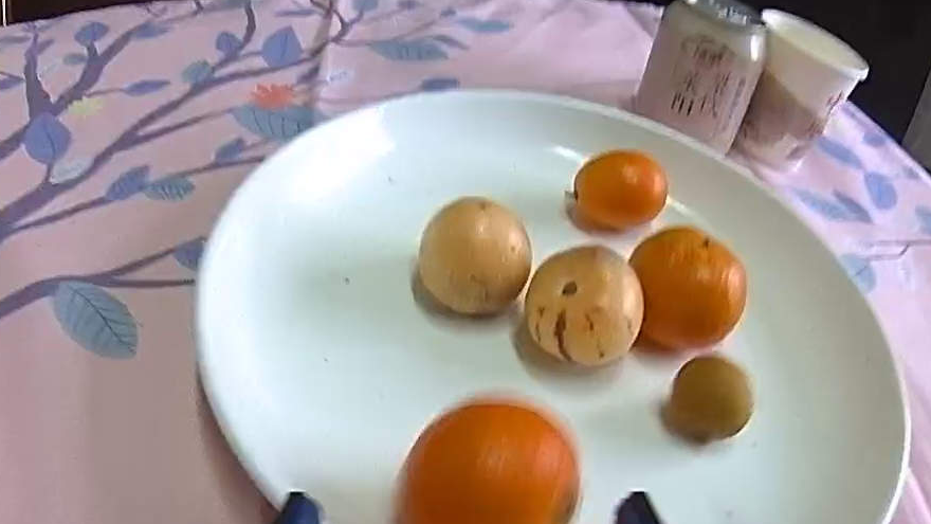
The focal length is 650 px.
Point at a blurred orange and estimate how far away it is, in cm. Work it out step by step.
Location: (488, 485)
Endpoints: (401, 475), (574, 510)
Size in the image = sqrt((574 - 401)^2 + (510 - 475)^2) = 177 px
Physical size ≈ 4.2 cm
Distance = focal length * physical size / size in the image = 650 * 4.2 / 177 = 15.4 cm
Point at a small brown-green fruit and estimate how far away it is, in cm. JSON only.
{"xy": [708, 396], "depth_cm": 20.1}
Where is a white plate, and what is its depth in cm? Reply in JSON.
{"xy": [285, 327], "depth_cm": 21.0}
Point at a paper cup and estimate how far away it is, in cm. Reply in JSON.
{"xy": [802, 86], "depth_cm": 31.8}
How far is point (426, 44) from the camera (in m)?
0.392
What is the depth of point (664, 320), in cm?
22.2
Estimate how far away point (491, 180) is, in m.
0.286
